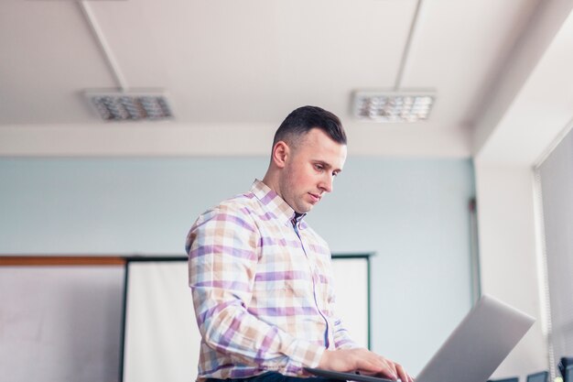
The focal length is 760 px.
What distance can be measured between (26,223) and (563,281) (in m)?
3.32

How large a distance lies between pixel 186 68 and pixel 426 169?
1737 millimetres

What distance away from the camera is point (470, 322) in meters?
1.45

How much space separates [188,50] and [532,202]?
234cm

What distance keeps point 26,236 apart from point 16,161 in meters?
0.52

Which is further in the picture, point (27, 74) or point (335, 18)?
point (27, 74)

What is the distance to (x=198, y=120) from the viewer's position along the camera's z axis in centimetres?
486

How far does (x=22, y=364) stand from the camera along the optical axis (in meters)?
4.63

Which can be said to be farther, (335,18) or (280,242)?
(335,18)

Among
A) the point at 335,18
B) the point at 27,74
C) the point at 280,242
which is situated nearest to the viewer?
the point at 280,242

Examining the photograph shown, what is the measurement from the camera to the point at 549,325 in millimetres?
4484

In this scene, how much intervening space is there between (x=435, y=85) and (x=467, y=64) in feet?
0.96

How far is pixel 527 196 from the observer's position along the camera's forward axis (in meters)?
4.74

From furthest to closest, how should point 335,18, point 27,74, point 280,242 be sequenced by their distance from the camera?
point 27,74 → point 335,18 → point 280,242

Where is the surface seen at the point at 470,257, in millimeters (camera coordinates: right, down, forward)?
(1164, 422, 4777)

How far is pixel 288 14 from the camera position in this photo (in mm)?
3516

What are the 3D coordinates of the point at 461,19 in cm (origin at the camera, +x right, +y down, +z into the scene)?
(82, -80, 354)

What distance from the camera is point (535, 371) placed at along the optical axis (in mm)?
4438

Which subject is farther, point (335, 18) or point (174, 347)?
point (174, 347)

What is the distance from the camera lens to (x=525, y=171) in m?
4.80

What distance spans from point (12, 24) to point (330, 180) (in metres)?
2.63

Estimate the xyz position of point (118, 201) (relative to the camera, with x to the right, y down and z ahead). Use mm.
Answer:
(-1095, 66, 4938)

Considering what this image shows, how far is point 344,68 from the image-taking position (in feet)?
13.4
